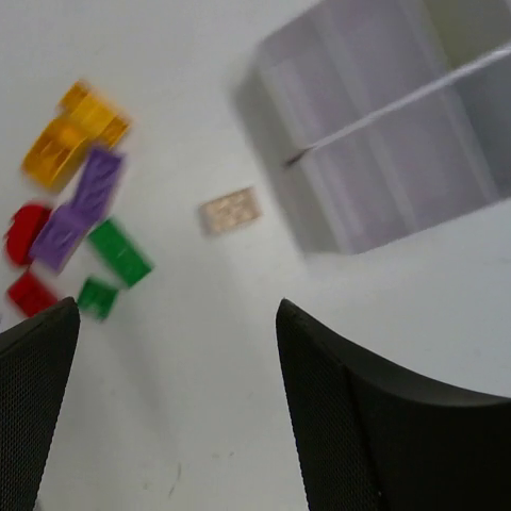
(1) Sweeping a sheet leftward across the whole view, which ends up covered first: the small tan plastic brick near x=232, y=210 or the green brick near x=106, y=238?
Solution: The small tan plastic brick.
(2) If the green brick near x=106, y=238 and the small tan plastic brick near x=232, y=210 swapped places, on which side of the small tan plastic brick near x=232, y=210 would the green brick near x=106, y=238 then be in the image, right or left?
Solution: Right.
